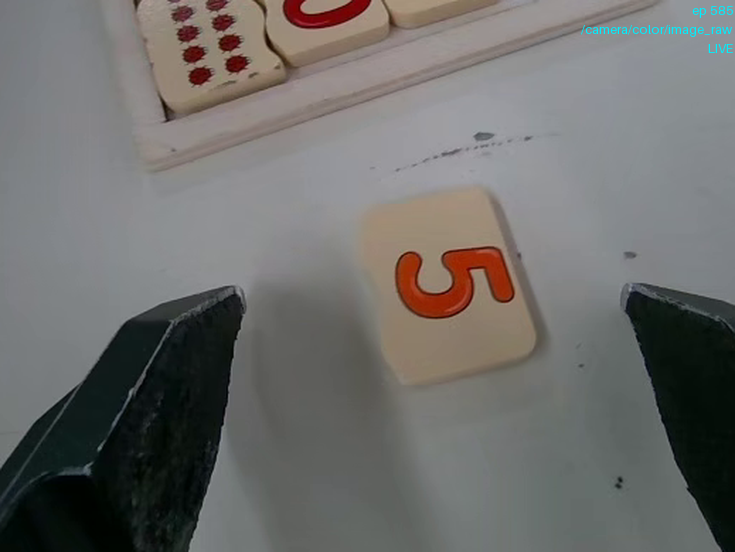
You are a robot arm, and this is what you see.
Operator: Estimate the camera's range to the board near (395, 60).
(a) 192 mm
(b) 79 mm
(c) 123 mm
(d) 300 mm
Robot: c
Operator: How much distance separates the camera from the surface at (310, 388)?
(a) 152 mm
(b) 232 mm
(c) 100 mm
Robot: c
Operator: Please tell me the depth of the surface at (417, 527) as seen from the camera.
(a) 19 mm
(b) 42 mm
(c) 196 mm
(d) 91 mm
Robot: d
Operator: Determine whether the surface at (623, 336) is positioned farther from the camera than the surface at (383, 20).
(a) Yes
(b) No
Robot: b
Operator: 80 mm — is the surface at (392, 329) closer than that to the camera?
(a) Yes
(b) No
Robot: b
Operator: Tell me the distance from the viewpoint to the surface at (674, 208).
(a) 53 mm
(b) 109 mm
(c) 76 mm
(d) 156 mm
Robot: b
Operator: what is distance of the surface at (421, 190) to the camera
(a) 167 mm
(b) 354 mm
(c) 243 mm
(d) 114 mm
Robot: d
